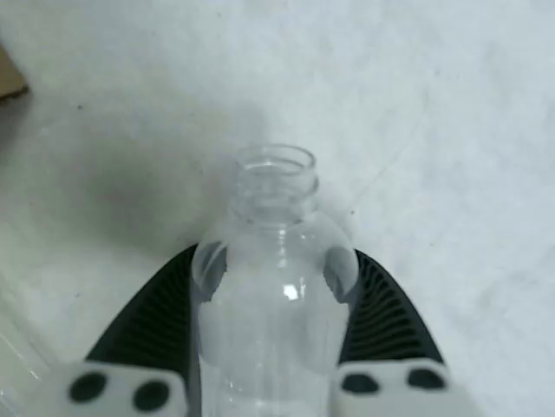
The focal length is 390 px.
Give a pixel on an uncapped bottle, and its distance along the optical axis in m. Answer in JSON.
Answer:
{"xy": [277, 186], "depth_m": 0.118}

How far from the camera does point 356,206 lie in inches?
5.09

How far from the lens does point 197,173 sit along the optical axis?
4.97 inches

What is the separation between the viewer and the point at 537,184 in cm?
12.4

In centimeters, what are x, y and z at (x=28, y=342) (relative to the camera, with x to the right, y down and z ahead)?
(-10.0, 5.2, 15.1)

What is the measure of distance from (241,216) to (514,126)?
0.086m

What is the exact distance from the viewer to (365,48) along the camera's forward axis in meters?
0.110

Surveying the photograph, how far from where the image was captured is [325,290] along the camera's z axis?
120mm

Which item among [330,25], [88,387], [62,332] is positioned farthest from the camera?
[62,332]

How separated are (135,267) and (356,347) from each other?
88mm

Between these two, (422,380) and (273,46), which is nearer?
(422,380)

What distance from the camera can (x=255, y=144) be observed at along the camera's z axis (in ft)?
0.399

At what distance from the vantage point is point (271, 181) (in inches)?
4.64

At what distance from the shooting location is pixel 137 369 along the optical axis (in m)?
0.079

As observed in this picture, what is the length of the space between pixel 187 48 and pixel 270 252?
64 mm

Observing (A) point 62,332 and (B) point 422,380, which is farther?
(A) point 62,332

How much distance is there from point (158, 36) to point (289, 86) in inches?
1.54

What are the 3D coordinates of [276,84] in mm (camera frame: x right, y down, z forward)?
(-3, -36, 115)
